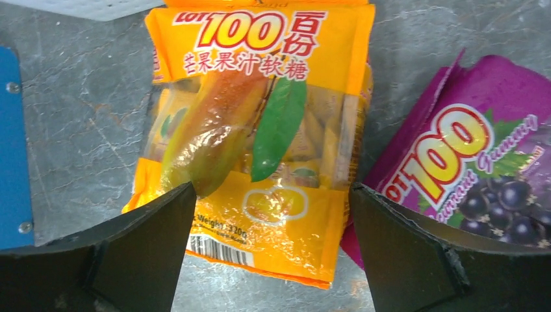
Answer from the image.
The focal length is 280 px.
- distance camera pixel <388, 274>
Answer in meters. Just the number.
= 0.099
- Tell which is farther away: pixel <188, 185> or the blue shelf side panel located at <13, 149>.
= blue shelf side panel located at <13, 149>
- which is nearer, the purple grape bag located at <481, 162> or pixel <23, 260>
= pixel <23, 260>
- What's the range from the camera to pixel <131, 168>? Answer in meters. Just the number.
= 0.240
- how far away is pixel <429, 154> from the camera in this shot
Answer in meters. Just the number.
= 0.147
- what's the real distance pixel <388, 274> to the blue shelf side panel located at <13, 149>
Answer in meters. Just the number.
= 0.314
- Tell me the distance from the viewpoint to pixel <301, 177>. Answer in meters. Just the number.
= 0.140
